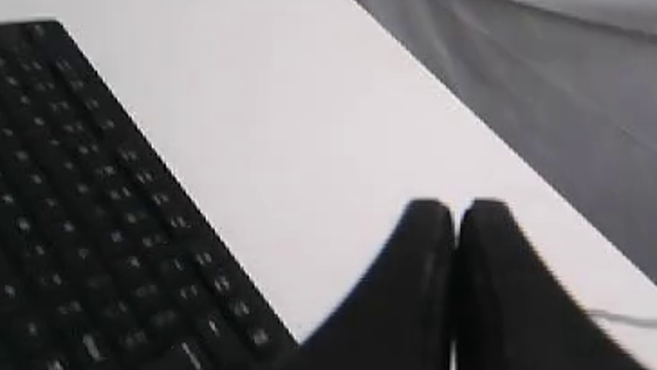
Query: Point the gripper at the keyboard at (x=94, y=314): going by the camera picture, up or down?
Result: down
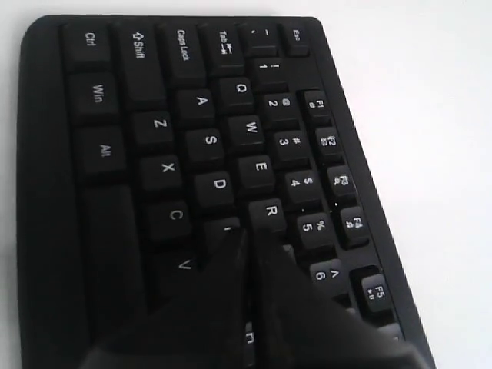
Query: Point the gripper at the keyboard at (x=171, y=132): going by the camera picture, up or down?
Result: up
